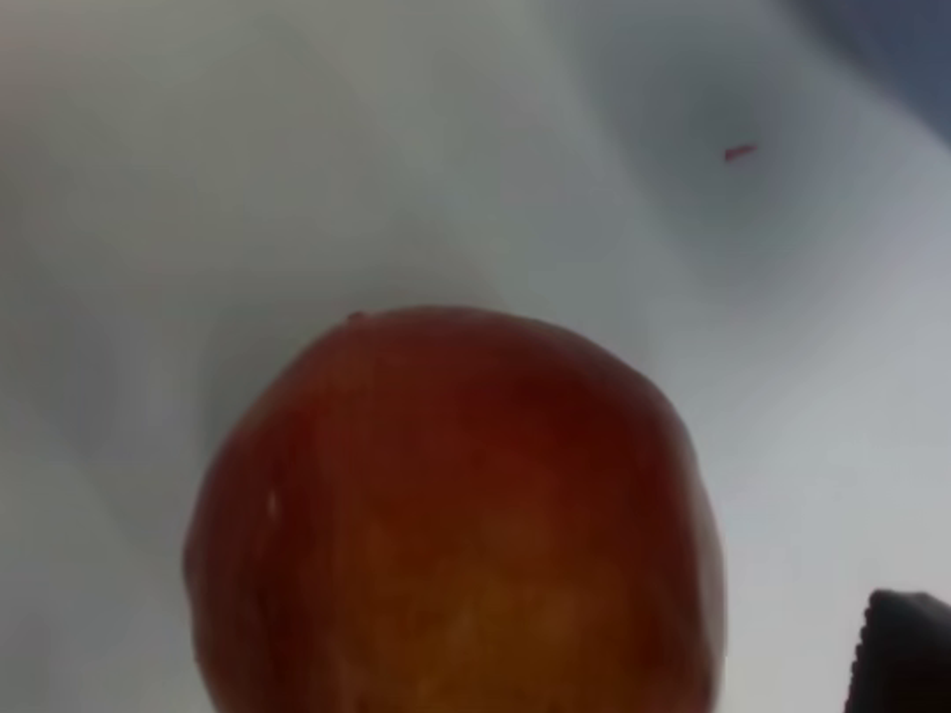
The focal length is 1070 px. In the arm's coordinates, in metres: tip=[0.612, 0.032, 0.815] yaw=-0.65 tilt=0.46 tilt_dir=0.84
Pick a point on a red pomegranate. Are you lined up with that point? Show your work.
Red pomegranate: pixel (458, 560)
Going straight down, the gripper lands at: (413, 671)
Gap right in the picture ≈ 0.003 m
Gap up in the picture ≈ 0.013 m
Picture right, in the arm's axes = (cos(yaw), sin(yaw)) = (cos(-0.65), sin(-0.65)) = (0.796, -0.605)
Picture up, in the arm's axes = (-sin(yaw), cos(yaw)) = (0.605, 0.796)
Move = gap right × picture right + gap up × picture up = 0.003 × (0.796, -0.605) + 0.013 × (0.605, 0.796) = (0.010, 0.009) m
Target = tip + move = (0.612, 0.032) + (0.010, 0.009) = (0.622, 0.041) m
Length of the move = √(0.010² + 0.009²) = 0.013 m
Lined up (within 0.02 m)? 0.013 < 0.02, so yes
